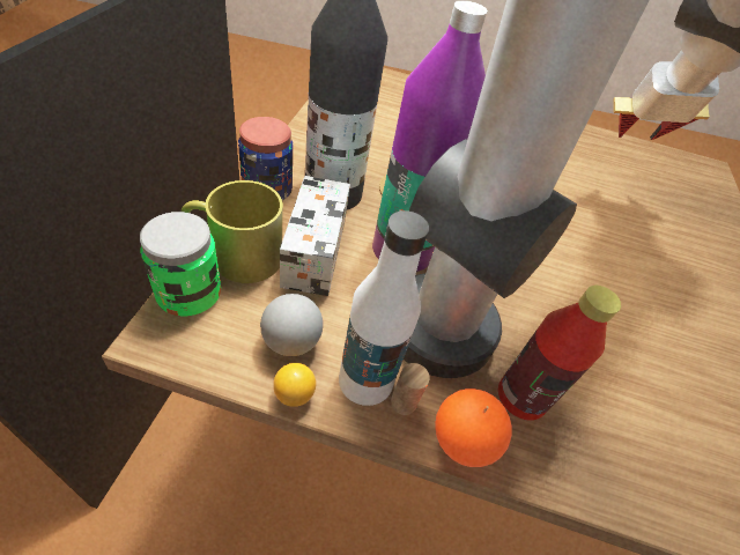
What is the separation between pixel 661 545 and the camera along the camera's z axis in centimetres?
44.6

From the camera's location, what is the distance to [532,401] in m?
0.483

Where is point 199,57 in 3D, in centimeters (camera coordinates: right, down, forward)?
(-35.4, -45.7, 98.2)

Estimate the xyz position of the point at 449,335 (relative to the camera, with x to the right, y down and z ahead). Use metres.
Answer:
(0.086, 0.063, 0.514)

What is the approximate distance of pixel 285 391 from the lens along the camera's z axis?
45.6 centimetres

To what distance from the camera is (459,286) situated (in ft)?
1.493

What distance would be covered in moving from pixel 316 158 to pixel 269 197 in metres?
0.098

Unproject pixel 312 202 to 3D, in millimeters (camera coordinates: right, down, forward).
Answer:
(-71, -93, 587)

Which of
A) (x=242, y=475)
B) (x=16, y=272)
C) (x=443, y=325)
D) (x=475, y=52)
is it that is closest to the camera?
(x=475, y=52)

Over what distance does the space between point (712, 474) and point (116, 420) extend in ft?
3.732

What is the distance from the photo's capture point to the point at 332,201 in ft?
1.947

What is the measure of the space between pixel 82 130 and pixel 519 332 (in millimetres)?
715

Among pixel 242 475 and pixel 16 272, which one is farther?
pixel 242 475

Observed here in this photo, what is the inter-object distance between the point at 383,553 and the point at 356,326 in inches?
39.13

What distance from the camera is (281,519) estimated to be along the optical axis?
1186mm

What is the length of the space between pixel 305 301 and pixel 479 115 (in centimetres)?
25.5

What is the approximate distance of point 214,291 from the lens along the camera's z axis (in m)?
0.533

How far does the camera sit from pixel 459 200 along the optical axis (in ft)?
1.307

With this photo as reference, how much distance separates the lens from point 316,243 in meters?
0.542

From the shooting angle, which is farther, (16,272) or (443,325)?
(16,272)

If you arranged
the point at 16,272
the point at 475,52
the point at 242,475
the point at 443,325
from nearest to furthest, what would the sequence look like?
the point at 475,52
the point at 443,325
the point at 16,272
the point at 242,475

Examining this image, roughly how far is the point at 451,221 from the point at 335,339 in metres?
0.213
